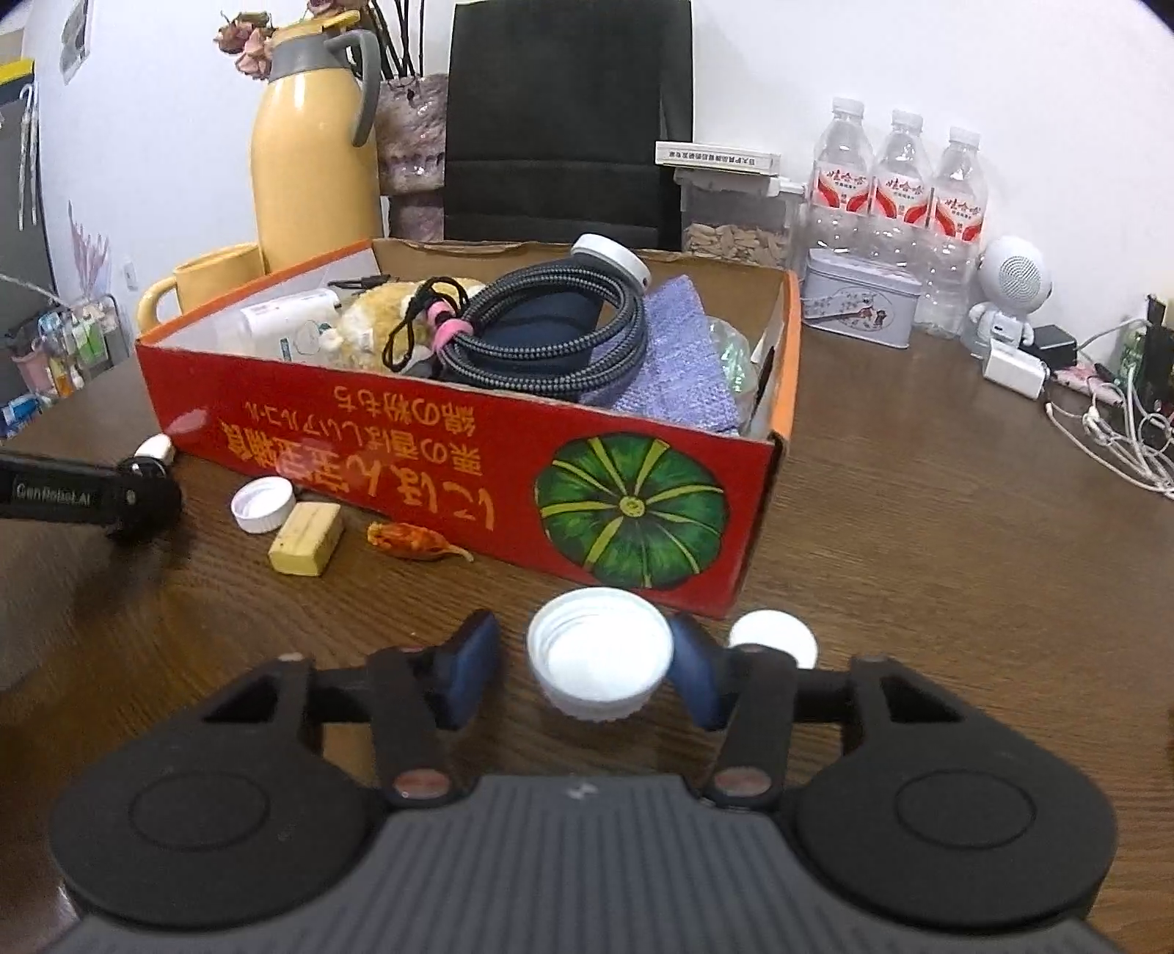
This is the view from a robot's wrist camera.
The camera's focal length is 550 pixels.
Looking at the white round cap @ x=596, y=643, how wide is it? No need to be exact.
About 3 cm
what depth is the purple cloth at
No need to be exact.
About 21 cm
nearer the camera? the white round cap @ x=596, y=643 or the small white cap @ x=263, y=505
The white round cap
